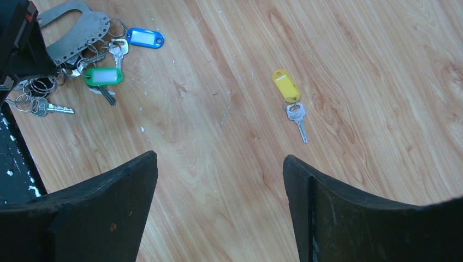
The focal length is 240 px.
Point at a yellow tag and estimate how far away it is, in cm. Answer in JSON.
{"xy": [286, 87], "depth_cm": 30.5}
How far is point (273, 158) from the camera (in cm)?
30.1
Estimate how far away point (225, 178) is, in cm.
29.7
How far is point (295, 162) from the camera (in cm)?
12.4
